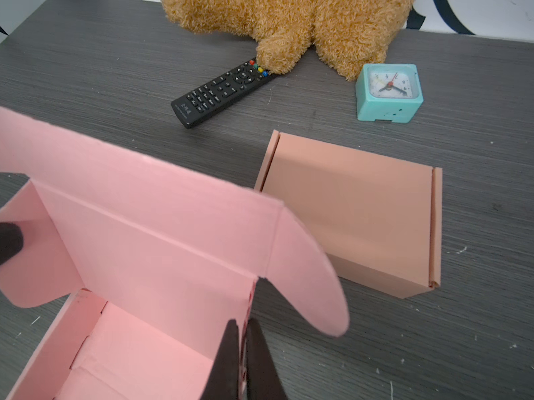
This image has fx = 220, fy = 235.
Prompt: Horizontally, relative to the tan box at pixel (365, 199), is the pink paper box at pixel (158, 242) left or right in the picture?
Response: left

Prompt: Which direction in the image, down or up, should the pink paper box at pixel (158, 242) be moved toward the black remote at pixel (196, 106)?
Response: up

Prompt: how far and which way, in camera directions (left/right, up/down, forward/back), is the black remote at pixel (196, 106) from the tan box at pixel (365, 199)? Report lengths in centimeters. No need to be exact.
Response: left 17 cm, then up 11 cm, then forward 9 cm

Prompt: Would you say the pink paper box at pixel (158, 242) is closer to the viewer than the tan box at pixel (365, 199), or farther from the viewer?
Response: closer

